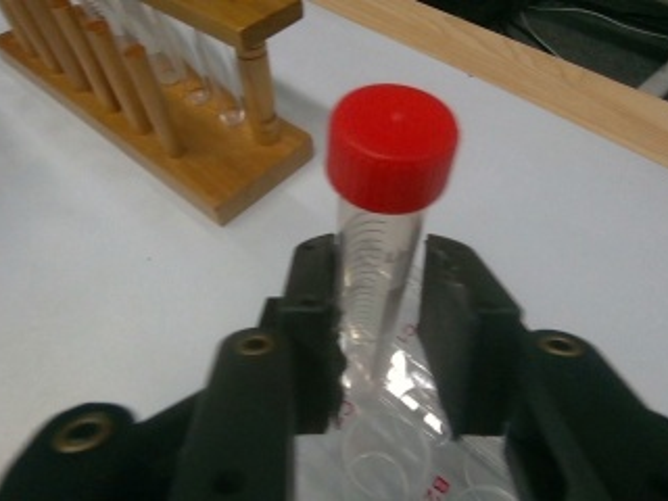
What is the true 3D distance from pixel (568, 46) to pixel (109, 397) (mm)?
1726 mm

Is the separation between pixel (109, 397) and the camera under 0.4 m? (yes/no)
yes

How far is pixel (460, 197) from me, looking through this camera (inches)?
9.2 in

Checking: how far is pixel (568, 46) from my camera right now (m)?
1.481 m

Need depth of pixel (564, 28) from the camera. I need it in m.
1.556 m

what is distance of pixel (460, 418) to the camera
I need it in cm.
7.9 cm

